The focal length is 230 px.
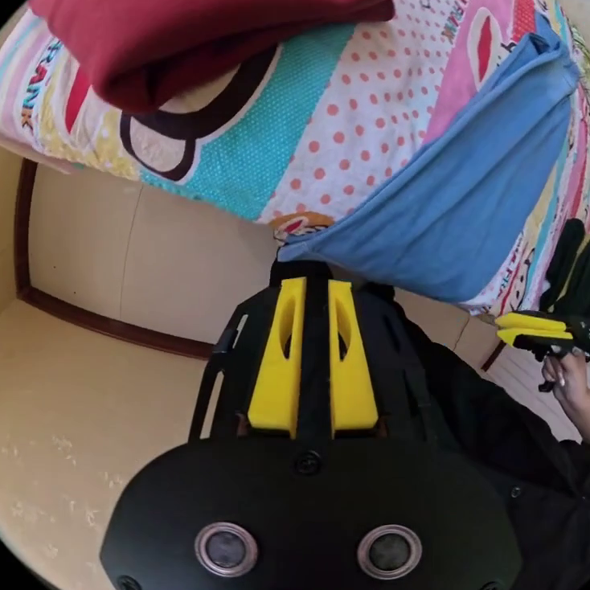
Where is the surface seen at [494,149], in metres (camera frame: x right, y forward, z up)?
(0.235, 0.166, 0.174)

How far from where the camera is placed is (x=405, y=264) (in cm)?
23.8

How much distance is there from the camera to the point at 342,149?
0.486 feet

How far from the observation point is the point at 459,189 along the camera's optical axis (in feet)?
0.61

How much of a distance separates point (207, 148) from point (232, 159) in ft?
0.07

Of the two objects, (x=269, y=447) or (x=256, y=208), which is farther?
(x=256, y=208)

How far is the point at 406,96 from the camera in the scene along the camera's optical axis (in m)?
0.14

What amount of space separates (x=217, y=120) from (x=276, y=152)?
47 millimetres

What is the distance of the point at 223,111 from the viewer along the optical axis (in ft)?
0.39

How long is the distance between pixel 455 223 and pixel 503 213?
0.377 feet

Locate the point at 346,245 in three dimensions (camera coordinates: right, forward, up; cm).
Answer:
(4.9, 21.0, 4.7)

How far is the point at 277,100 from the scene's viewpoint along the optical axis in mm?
120

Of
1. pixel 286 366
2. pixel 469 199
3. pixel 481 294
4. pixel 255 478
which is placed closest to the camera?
pixel 255 478

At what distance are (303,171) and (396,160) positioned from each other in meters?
0.09

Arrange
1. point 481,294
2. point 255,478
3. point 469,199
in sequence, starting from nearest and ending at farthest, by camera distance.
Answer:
point 255,478 → point 469,199 → point 481,294

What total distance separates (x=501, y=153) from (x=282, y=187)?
277 mm

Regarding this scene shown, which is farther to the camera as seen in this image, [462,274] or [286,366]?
[462,274]

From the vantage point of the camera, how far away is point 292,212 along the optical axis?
179 mm

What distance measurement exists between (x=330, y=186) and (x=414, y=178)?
0.271 ft

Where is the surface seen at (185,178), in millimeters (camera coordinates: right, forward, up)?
(-85, 148, 87)

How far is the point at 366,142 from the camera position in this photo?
148 millimetres

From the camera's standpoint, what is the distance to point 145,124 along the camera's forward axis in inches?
4.30

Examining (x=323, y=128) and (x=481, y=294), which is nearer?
(x=323, y=128)
